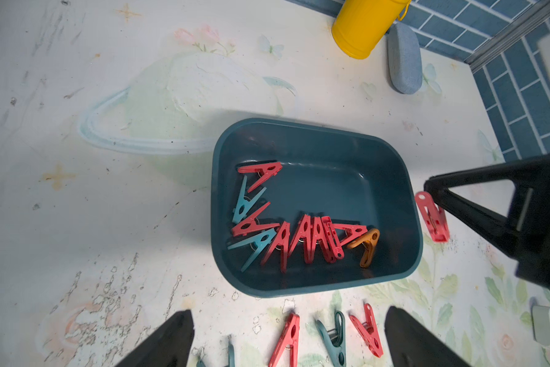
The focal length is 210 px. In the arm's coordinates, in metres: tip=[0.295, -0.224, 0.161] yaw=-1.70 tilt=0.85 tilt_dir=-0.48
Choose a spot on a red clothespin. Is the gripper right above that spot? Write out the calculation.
Red clothespin: pixel (430, 218)
Where the gripper would land: (251, 290)
Error right in the picture ≈ 0.140 m
Error up in the picture ≈ 0.054 m
Picture right, in the arm's axes = (cos(yaw), sin(yaw)) = (cos(-1.70), sin(-1.70)) = (-0.129, -0.992)
Picture up, in the arm's axes = (-sin(yaw), cos(yaw)) = (0.992, -0.129)
Move = error right × picture right + error up × picture up = 0.140 × (-0.129, -0.992) + 0.054 × (0.992, -0.129) = (0.036, -0.146) m
New position = tip + move = (0.295, -0.224) + (0.036, -0.146) = (0.331, -0.370) m
Distance to move = √(0.036² + (-0.146)²) = 0.150 m
Lined up (within 0.02 m)? 0.150 ≥ 0.02, so no
